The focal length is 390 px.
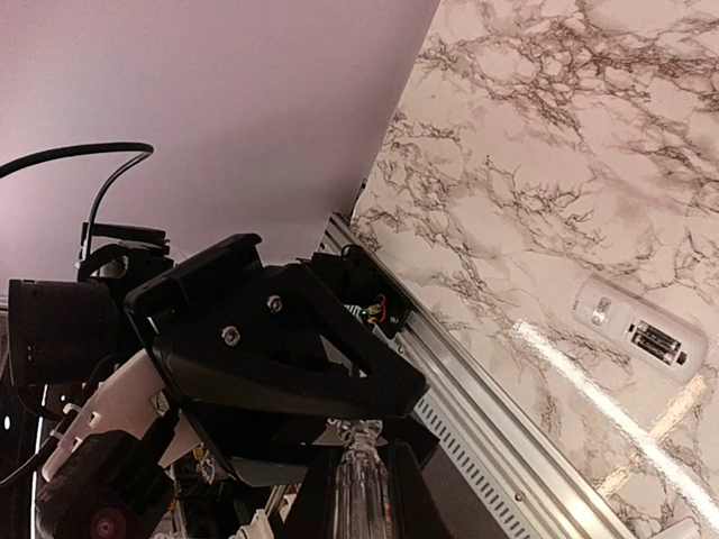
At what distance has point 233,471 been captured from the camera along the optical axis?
14.0cm

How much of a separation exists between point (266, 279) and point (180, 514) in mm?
3376

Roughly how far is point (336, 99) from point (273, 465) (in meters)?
0.64

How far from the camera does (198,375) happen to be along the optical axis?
117 millimetres

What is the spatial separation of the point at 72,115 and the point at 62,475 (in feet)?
2.05

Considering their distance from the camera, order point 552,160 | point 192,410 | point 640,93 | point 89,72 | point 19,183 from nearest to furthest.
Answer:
point 192,410 → point 640,93 → point 552,160 → point 89,72 → point 19,183

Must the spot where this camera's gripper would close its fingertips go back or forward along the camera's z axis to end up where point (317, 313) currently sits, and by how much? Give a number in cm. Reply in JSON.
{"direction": "forward", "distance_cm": 4.7}

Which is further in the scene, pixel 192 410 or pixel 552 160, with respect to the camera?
pixel 552 160

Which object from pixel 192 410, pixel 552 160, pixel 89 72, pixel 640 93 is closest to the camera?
pixel 192 410

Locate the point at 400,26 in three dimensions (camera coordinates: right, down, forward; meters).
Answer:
(0.090, -0.435, 0.607)

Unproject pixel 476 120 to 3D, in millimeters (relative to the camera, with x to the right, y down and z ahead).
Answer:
(173, -200, 488)

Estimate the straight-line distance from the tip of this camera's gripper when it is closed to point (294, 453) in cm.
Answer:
3.6

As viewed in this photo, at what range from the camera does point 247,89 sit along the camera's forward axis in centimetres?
58.7

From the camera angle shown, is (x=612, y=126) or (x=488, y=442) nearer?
(x=612, y=126)

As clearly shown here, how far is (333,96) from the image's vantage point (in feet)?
2.12

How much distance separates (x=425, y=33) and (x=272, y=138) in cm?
34.8

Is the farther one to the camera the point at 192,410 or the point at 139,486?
the point at 192,410

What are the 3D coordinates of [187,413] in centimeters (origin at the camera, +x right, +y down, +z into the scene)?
(-6.6, 5.9, 13.8)

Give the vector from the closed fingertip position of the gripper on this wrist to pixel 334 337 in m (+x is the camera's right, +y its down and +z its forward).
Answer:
(-0.008, -0.027, 0.040)

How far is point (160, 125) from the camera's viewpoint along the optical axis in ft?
1.85

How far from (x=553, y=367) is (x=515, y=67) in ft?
1.23

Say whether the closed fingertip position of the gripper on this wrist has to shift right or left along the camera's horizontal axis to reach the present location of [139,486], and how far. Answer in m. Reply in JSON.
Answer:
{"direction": "left", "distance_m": 0.074}

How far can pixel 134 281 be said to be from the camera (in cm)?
23.2

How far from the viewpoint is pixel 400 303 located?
57.4 cm

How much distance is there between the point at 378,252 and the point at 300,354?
1.684 feet

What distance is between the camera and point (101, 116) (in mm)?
511

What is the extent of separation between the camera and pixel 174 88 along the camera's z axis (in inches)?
21.17
